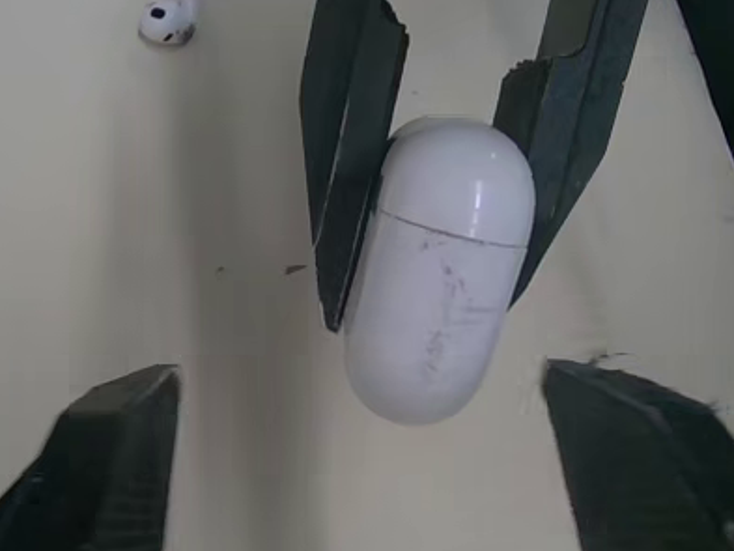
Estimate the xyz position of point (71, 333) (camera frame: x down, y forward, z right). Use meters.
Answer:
(0.016, 0.201, -0.083)

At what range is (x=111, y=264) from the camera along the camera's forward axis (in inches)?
8.49

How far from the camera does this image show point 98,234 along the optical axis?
22.0cm

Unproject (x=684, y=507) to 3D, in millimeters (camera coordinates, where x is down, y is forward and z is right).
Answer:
(22, 69, 29)

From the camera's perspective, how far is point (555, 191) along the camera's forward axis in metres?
0.114

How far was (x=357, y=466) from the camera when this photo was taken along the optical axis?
0.198m

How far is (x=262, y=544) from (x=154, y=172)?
122 mm

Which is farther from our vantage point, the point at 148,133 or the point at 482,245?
the point at 148,133

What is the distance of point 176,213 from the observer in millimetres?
231

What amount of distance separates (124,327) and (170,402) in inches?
4.81

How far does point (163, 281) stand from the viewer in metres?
0.218

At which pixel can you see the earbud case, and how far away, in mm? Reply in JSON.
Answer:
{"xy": [434, 279], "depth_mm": 95}

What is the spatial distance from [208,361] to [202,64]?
0.376 feet

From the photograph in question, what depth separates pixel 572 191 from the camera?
0.114 meters

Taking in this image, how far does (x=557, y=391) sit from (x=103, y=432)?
2.16 inches

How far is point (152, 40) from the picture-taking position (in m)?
0.261

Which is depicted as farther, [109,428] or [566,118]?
[566,118]

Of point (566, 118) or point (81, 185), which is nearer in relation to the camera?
point (566, 118)
